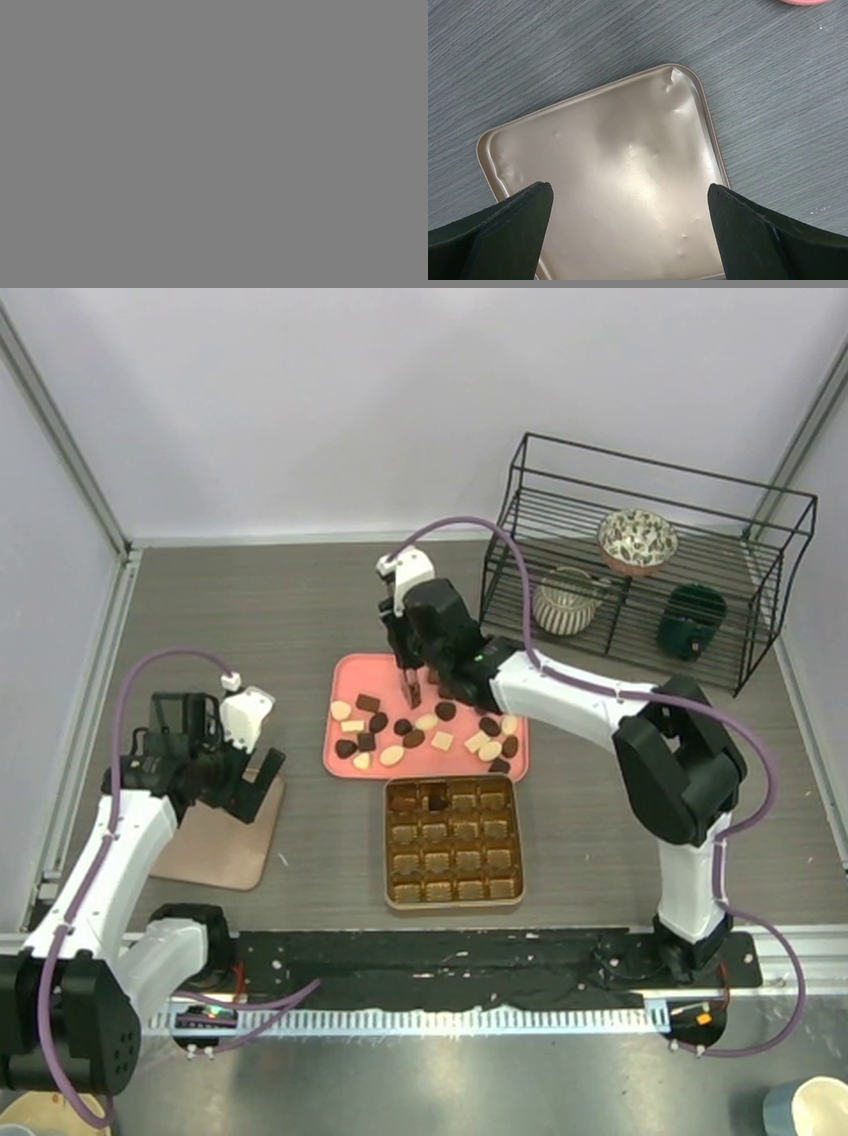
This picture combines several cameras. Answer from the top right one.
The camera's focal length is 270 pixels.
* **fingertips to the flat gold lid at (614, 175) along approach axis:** 4.7 cm.
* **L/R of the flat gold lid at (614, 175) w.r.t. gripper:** Left.
